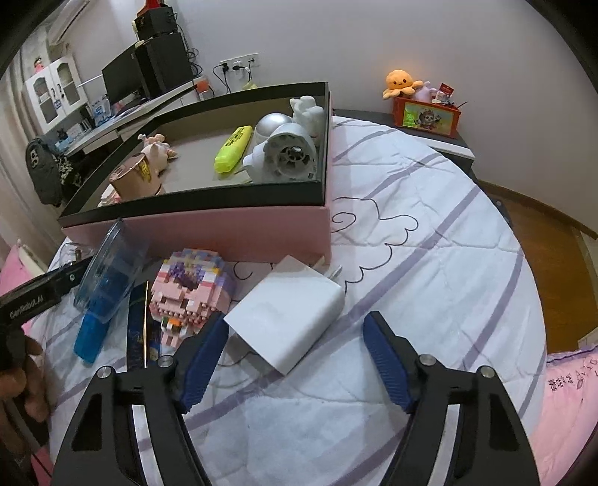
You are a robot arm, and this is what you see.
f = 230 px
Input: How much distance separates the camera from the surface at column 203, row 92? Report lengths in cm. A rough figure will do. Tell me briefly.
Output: Depth: 102 cm.
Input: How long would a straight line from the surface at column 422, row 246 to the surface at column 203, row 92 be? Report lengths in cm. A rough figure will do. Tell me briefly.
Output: The distance is about 144 cm.
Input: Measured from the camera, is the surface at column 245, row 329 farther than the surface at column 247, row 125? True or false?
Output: false
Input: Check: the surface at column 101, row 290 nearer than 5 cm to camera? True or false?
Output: false
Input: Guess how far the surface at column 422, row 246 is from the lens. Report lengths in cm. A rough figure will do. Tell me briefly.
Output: The depth is 14 cm.
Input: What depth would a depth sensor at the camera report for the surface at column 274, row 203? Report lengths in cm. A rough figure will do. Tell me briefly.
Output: Approximately 11 cm.
